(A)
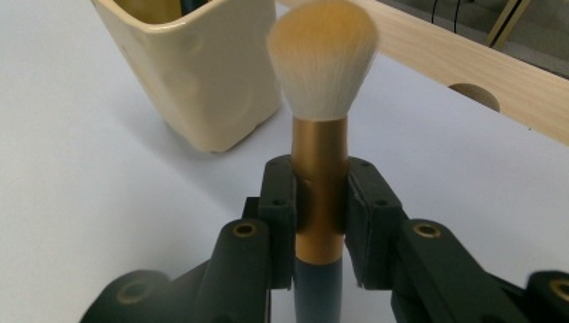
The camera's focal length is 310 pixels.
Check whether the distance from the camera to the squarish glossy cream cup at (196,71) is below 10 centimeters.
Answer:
No
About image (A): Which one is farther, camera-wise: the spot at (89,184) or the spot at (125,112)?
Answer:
The spot at (125,112)
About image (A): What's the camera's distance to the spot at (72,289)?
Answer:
Approx. 18.6 centimeters
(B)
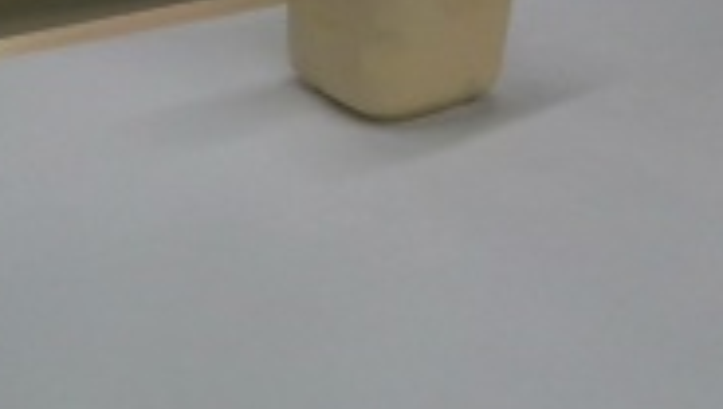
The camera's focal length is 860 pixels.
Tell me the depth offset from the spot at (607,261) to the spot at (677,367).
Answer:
Approx. -4.7 centimeters
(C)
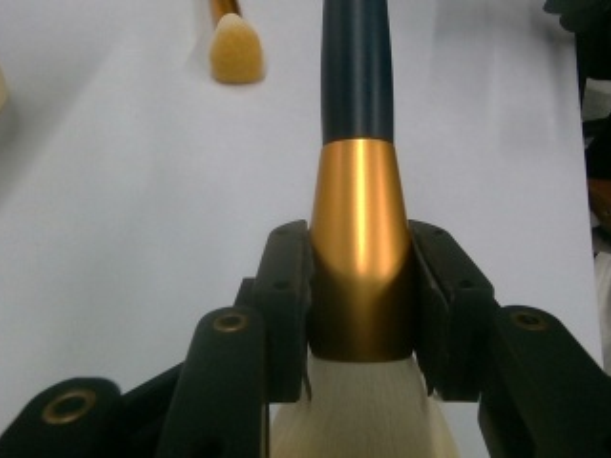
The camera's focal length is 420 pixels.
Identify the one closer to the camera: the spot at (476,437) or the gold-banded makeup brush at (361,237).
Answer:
The gold-banded makeup brush at (361,237)
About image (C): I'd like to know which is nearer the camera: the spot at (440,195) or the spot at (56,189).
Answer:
The spot at (56,189)
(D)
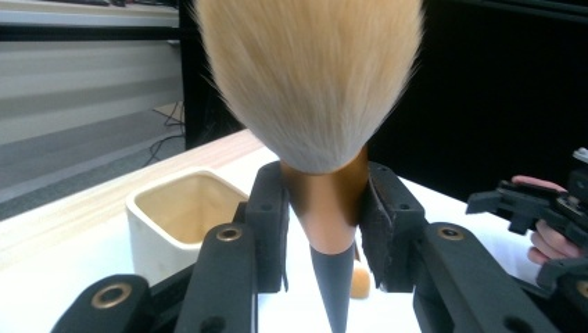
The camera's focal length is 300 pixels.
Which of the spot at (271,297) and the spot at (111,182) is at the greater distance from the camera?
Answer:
The spot at (111,182)
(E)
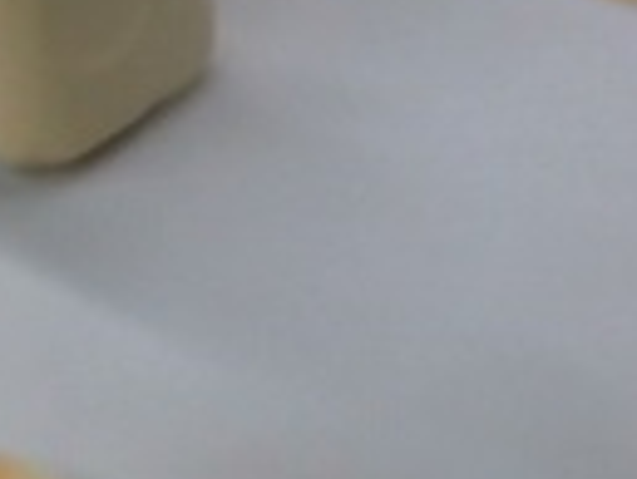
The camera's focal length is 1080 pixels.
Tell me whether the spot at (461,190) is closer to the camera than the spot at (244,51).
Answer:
Yes
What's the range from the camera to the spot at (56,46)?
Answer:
Approx. 25.2 centimeters
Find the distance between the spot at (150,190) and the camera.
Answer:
Approx. 27.7 centimeters
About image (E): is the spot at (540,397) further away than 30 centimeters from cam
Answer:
No
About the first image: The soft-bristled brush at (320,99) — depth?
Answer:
Approx. 8.0 centimeters
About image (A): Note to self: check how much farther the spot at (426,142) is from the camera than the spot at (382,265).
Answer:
Approx. 14.9 centimeters
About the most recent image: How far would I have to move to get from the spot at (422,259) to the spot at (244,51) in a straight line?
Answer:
Approx. 10.0 centimeters
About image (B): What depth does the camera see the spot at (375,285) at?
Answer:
Approx. 27.7 centimeters
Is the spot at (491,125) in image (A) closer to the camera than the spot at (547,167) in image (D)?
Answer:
Yes
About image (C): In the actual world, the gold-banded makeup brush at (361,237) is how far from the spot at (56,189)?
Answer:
Approx. 16.7 centimeters
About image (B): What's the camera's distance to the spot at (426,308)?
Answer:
Approx. 26.8 centimeters
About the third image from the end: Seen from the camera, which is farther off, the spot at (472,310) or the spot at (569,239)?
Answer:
The spot at (569,239)
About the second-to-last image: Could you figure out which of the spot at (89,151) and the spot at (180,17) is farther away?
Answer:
The spot at (89,151)
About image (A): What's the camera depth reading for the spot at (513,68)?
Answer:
Approx. 29.0 centimeters
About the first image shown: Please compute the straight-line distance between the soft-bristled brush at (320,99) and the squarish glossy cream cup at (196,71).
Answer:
Approx. 10.2 centimeters
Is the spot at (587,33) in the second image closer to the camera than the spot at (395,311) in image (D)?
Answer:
No
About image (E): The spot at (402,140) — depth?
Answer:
Approx. 29.6 centimeters
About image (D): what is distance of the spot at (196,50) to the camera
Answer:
Approx. 121.2 centimeters
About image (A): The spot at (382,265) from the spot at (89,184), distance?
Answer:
Approx. 22.2 centimeters
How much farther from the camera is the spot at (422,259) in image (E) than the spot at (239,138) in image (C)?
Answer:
3.8 centimeters
